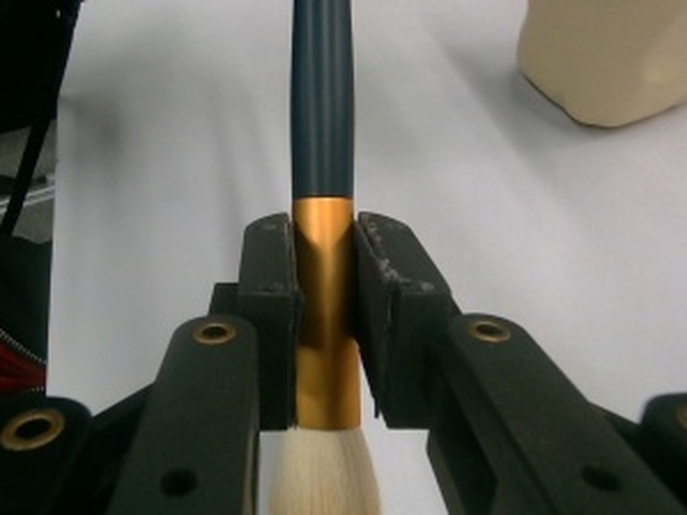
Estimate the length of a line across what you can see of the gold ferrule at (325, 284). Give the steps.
Physical span ≈ 4.1 cm
Edge pixels: (324, 198), (329, 428)
Apparent span = √((329 − 324)² + (428 − 198)²) = 230 px
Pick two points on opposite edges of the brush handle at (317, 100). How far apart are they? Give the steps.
Physical span ≈ 1.1 cm
Edge pixels: (292, 100), (352, 100)
Apparent span = 352 − 292 = 60 px
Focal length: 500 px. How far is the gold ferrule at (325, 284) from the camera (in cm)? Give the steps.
Depth = focal length × physical span / apparent span = 500 × 4.1 / 230 = 8.9 cm
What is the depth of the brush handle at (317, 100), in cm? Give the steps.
Depth = focal length × physical span / apparent span = 500 × 1.1 / 60 = 9.2 cm
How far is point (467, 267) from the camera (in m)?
0.230
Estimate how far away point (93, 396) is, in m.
0.223
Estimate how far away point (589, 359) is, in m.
0.197
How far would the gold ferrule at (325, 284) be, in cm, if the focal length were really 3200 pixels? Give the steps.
Depth = focal length × physical span / apparent span = 3200 × 4.1 / 230 = 57.0 cm
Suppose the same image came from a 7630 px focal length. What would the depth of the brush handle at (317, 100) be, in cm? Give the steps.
Depth = focal length × physical span / apparent span = 7630 × 1.1 / 60 = 139.9 cm
